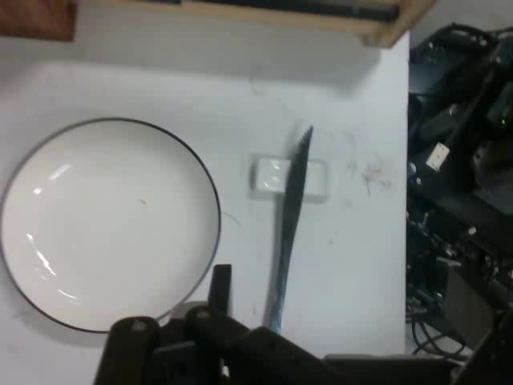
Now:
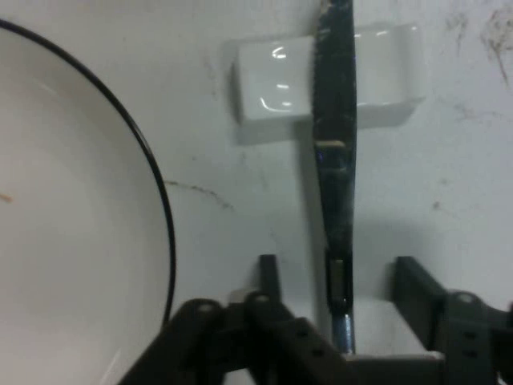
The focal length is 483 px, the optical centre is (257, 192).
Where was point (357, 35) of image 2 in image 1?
[308, 164]
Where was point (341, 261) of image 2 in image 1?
[286, 257]
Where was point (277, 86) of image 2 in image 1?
[272, 178]
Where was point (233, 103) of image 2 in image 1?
[251, 180]
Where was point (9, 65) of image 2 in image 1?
[159, 146]
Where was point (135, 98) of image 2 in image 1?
[208, 170]
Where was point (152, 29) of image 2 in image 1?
[221, 142]
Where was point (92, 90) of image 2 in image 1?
[195, 164]
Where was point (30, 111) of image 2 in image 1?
[162, 167]
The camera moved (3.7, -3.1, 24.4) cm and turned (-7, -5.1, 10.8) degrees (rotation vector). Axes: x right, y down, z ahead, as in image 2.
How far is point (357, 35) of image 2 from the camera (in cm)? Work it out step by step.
Match in image 1: (308, 164)
Lens distortion: small
With the camera's turn undone = (308, 164) rotated by (7, 5.1, -10.8) degrees = (341, 90)
Parallax in y = 90 − 35 = 55 px
Pixels from centre = 90 − 192 = -102 px
Depth = (focal length × move down − pixels from centre × move ahead) ÷ parallax = (483 × (-3.1) − (-102) × 24.4) ÷ 55 = (-1497.3 − (-2488.8)) ÷ 55 = 991.5 ÷ 55 = 18.0 cm
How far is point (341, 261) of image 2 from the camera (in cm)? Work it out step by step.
Match in image 1: (286, 257)
Lens distortion: small
With the camera's turn undone = (286, 257) rotated by (7, 5.1, -10.8) degrees = (335, 188)
Parallax in y = 188 − 261 = -73 px
Pixels from centre = 188 − 192 = -4 px
Depth = (focal length × move down − pixels from centre × move ahead) ÷ parallax = (483 × (-3.1) − (-4) × 24.4) ÷ (-73) = (-1497.3 − (-97.6)) ÷ (-73) = -1399.7 ÷ (-73) = 19.2 cm
